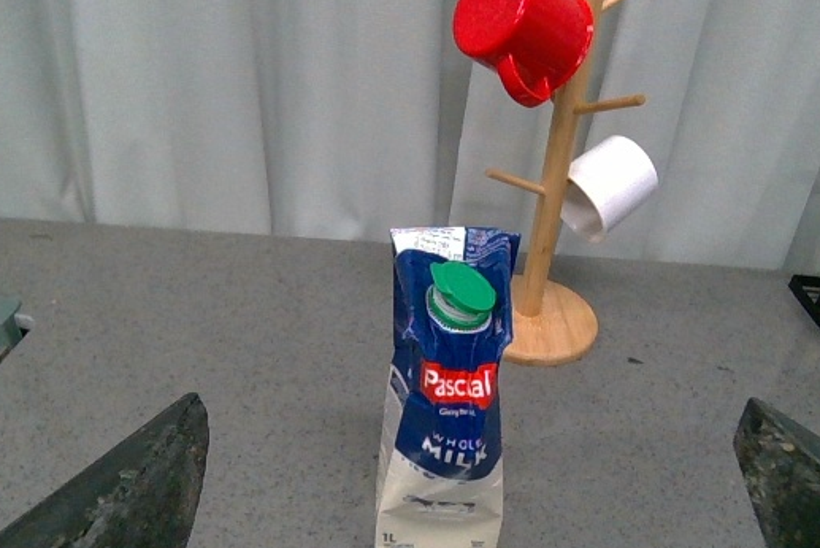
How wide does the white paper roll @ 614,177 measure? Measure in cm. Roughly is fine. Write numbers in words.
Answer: Nine centimetres
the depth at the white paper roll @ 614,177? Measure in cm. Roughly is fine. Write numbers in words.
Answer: Fifty-two centimetres
